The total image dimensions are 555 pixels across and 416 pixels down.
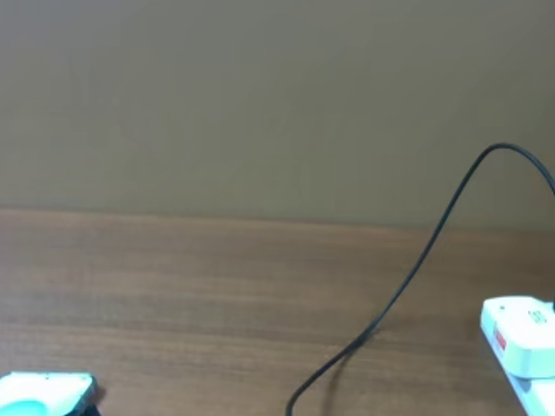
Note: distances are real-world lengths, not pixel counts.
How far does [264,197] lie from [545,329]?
1.282 feet

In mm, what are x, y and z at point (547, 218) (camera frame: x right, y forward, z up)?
(314, 592, -11)

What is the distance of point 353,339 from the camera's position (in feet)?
1.405

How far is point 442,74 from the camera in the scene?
55.9 cm

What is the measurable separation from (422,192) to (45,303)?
15.59 inches

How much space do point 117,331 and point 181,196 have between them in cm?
24.6

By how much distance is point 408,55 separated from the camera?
56.1 centimetres

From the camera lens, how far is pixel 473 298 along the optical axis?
47.3cm

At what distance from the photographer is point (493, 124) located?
0.567m

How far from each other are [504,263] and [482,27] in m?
0.242

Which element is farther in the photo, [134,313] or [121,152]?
[121,152]

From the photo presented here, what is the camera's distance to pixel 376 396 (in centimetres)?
36.3

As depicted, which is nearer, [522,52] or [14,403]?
[14,403]

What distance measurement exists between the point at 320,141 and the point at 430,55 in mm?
151

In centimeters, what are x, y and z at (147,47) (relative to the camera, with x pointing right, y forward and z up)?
(-13.4, 61.7, 17.0)

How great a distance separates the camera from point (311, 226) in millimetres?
639

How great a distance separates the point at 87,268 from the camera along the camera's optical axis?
571 mm

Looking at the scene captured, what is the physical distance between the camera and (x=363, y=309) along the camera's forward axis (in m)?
0.467

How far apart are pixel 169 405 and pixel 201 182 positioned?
334 millimetres

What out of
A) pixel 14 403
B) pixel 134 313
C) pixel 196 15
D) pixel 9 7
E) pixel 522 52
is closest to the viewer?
pixel 14 403

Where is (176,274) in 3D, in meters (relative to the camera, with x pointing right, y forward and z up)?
(-0.095, 0.546, -0.066)

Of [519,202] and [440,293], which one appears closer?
[440,293]

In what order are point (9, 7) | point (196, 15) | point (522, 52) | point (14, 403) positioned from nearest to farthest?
point (14, 403)
point (522, 52)
point (196, 15)
point (9, 7)
